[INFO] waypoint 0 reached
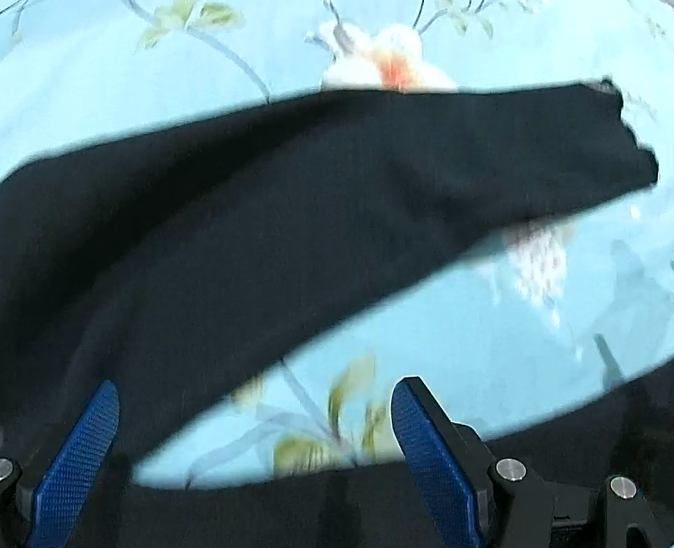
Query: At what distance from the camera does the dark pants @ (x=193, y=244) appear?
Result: 0.183m.
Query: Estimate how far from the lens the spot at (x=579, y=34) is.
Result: 0.306m.
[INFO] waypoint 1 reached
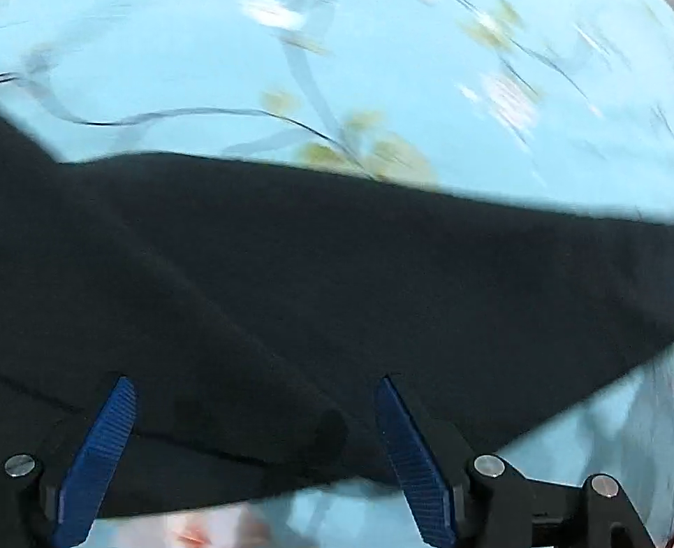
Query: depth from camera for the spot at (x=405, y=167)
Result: 0.242m.
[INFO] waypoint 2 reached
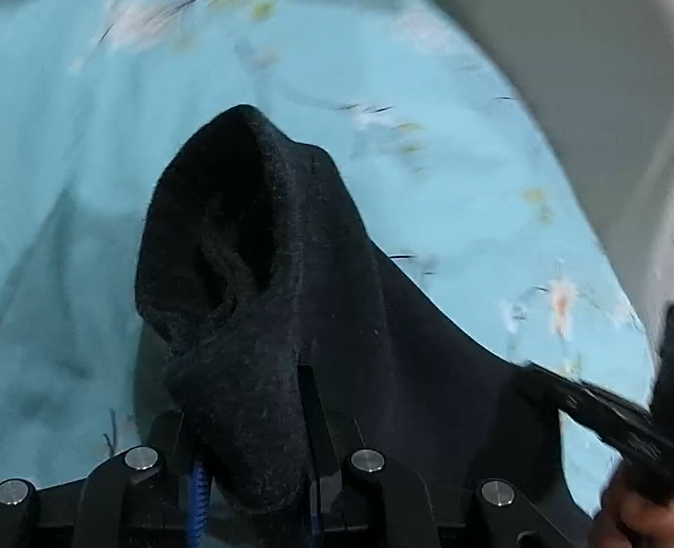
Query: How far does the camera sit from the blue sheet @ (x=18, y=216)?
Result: 0.158m.
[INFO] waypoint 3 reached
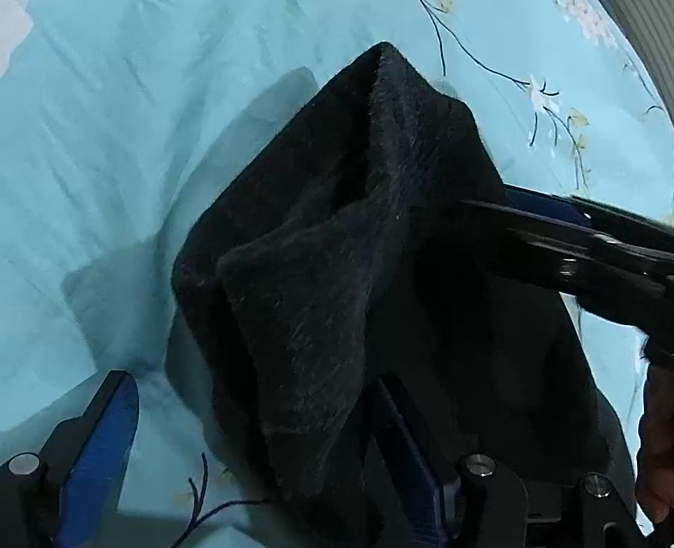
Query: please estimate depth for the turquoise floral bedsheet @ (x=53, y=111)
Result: 0.102m.
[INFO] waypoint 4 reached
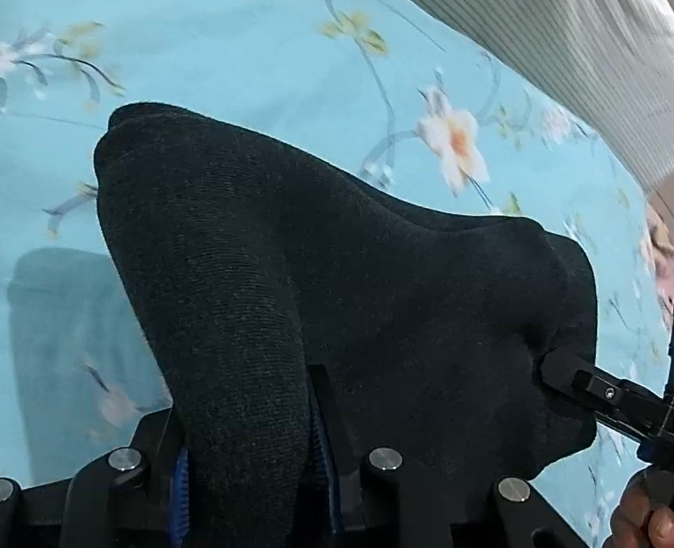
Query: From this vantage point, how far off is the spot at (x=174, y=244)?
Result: 0.094m.
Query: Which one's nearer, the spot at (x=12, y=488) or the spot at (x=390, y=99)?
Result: The spot at (x=12, y=488).
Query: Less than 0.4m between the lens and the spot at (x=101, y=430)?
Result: Yes.
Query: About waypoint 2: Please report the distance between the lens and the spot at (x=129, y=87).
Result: 0.209m.
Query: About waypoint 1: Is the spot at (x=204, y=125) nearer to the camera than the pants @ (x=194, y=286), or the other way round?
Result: The pants @ (x=194, y=286).
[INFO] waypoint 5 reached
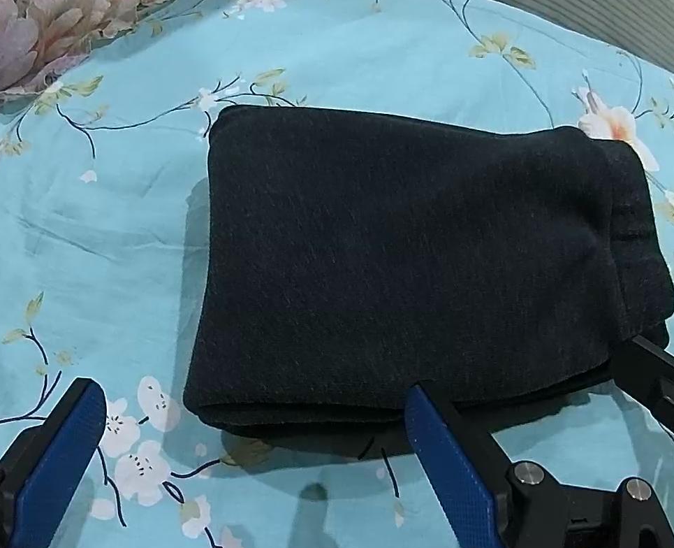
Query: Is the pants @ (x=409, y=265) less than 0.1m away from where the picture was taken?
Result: No.
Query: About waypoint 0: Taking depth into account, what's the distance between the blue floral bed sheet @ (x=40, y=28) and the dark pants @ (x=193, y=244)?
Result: 0.226m.
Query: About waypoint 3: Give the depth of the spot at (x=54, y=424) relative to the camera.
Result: 0.096m.
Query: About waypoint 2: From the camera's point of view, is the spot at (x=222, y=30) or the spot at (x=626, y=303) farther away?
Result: The spot at (x=626, y=303).
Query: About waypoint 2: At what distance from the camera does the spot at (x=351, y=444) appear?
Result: 0.084m.
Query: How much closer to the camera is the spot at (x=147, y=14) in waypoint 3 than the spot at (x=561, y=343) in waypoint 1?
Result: 0.126m.
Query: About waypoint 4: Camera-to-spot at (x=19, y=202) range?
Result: 0.173m.
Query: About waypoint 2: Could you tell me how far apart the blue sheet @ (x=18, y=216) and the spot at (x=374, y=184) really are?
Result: 0.255m.
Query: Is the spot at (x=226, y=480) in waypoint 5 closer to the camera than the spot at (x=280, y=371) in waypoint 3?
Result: No.
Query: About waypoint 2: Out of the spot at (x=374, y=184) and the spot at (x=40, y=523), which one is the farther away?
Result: The spot at (x=374, y=184).
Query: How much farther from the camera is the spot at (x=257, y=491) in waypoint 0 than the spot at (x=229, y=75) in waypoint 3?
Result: 0.022m.
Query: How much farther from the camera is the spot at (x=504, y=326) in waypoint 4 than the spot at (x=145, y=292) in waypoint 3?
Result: 0.061m.
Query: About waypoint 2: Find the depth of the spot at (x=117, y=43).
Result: 0.205m.
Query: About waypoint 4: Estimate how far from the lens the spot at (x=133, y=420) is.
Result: 0.180m.
